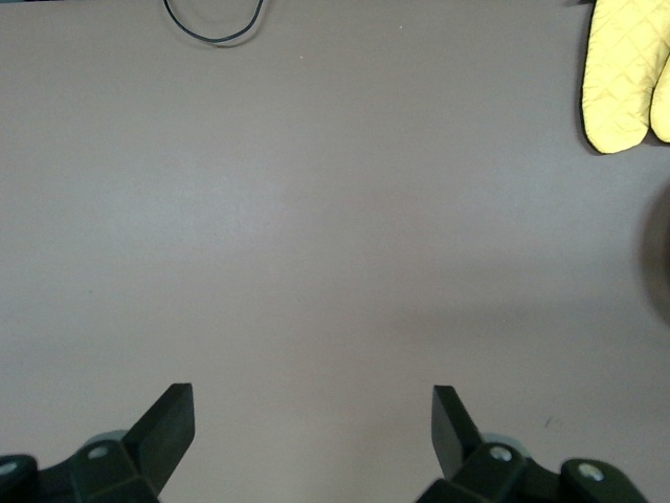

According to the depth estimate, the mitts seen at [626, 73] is 23 inches from the camera.
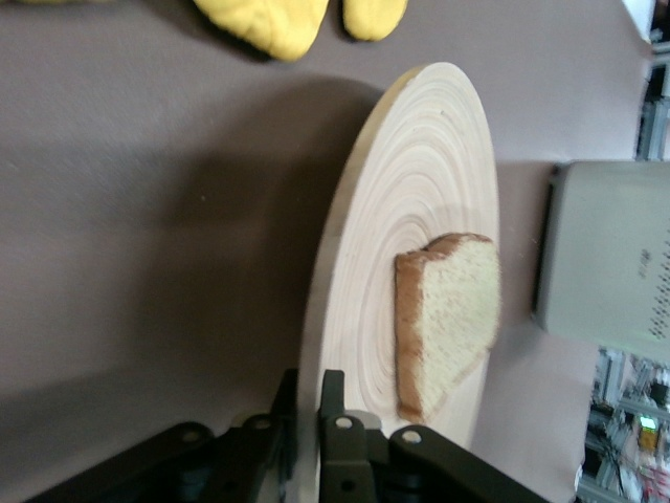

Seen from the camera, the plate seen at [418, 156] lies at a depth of 9 inches.
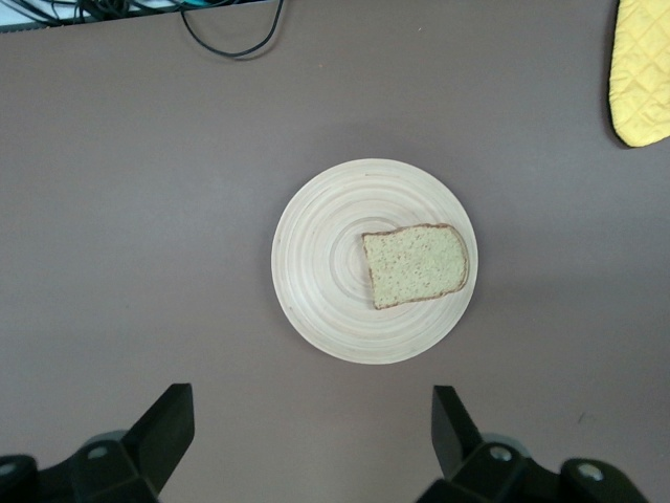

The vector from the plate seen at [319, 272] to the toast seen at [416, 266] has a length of 6 inches.
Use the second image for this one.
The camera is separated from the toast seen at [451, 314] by 11 inches.
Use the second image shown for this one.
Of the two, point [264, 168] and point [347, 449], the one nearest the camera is point [347, 449].
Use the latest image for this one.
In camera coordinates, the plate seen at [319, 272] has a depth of 24 inches.
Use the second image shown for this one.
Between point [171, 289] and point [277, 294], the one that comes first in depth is point [171, 289].
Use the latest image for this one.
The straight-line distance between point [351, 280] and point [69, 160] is 19 inches.
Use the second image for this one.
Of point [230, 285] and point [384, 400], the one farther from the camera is point [384, 400].
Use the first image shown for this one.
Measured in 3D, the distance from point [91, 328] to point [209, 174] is 12 inches.
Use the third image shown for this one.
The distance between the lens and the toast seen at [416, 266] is 23 inches.
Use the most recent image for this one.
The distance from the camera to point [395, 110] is 24 inches.
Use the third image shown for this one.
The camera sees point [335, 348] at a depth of 24 inches.
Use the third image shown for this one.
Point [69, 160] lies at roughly 25 inches from the camera.
